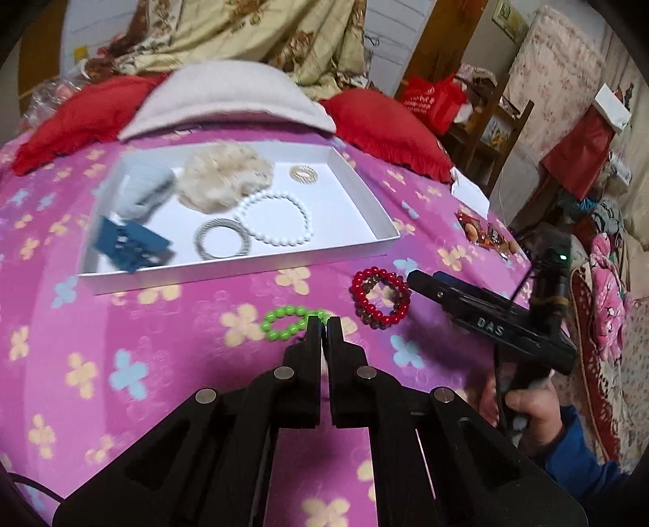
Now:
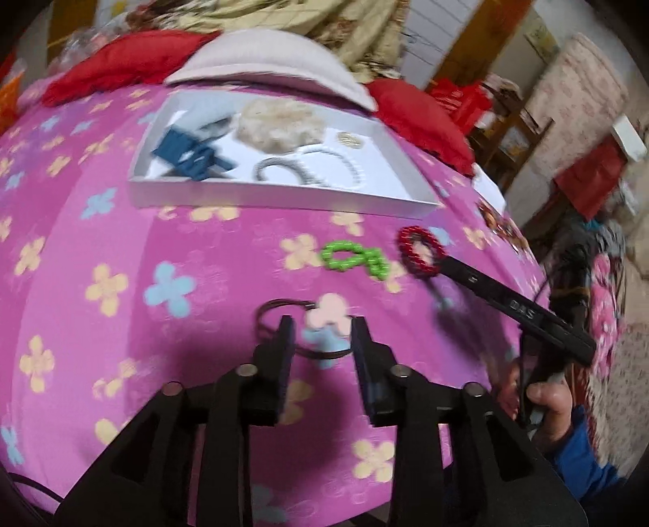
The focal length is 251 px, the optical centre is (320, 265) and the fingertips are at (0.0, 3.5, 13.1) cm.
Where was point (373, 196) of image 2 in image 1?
[316, 249]
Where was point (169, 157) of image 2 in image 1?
[106, 250]
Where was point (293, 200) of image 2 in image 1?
[234, 268]
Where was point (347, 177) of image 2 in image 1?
[296, 222]
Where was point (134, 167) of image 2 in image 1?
[80, 261]
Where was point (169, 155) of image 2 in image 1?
[106, 247]
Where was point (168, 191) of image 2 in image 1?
[114, 280]
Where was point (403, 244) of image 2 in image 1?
[357, 293]
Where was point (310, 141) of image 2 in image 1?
[254, 189]
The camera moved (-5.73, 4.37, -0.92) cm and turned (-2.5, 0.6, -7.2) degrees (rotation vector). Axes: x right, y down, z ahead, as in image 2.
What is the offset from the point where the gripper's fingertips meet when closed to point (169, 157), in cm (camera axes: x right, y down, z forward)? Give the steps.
Same point in image 1: (106, 250)
Lens distortion: too large to triangulate
Estimated depth ≈ 15.7 cm
Right of the camera ≈ -11.9 cm
Down from the camera ≈ -8.4 cm
Offset = (right, down, depth) − fingertips = (-11.9, -8.4, 15.7) − (0.0, 3.5, 13.1) = (-11.9, -11.9, 2.6) cm
Between the fingers? no
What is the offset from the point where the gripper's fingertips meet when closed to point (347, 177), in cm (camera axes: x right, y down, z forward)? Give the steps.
Same point in image 1: (296, 222)
Lens distortion: small
Corrected for the turn = (296, 222) rotated by (2.5, -0.6, 7.2) degrees = (299, 208)
Parallax in x = 299 − 347 = -48 px
Pixels from centre = 299 − 320 = -21 px
Depth = (focal length × move right − pixels from centre × move ahead) ÷ parallax = (251 × (-5.73) − (-21) × (-0.92)) ÷ (-48) = (-1438.23 − 19.32) ÷ (-48) = -1457.55 ÷ (-48) = 30.4 cm
Right of the camera ≈ 3.3 cm
Down from the camera ≈ -11.2 cm
Offset = (right, down, depth) − fingertips = (3.3, -11.2, 30.4) − (0.0, 3.5, 13.1) = (3.3, -14.7, 17.3) cm
Between the fingers? no
